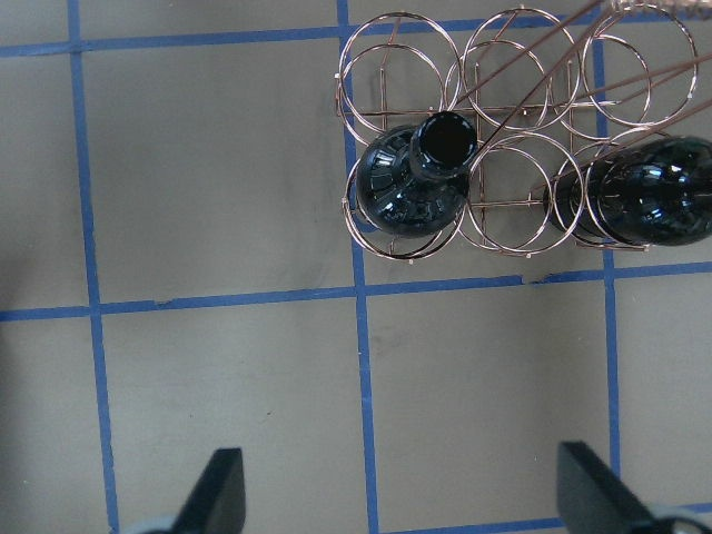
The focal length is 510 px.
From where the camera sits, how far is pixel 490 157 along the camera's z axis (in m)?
0.478

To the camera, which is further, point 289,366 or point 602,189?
point 289,366

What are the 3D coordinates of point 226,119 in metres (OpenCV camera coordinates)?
(-0.124, -0.131, 0.468)

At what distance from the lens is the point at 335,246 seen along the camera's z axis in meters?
0.476

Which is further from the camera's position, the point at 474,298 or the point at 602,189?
the point at 474,298

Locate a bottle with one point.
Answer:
(411, 185)

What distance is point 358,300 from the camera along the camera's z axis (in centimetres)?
47.9

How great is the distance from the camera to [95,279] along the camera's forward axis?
0.470m

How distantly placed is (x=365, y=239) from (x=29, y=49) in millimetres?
347

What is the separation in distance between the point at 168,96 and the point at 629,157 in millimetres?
383

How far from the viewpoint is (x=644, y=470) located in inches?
19.55

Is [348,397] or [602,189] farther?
[348,397]

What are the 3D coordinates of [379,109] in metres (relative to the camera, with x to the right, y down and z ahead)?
(0.016, -0.141, 0.472)

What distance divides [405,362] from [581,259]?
19.2cm

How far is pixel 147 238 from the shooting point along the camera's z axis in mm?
470

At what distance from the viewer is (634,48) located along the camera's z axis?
0.435 m

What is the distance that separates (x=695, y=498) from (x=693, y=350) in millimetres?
147

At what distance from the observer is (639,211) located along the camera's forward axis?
0.329m
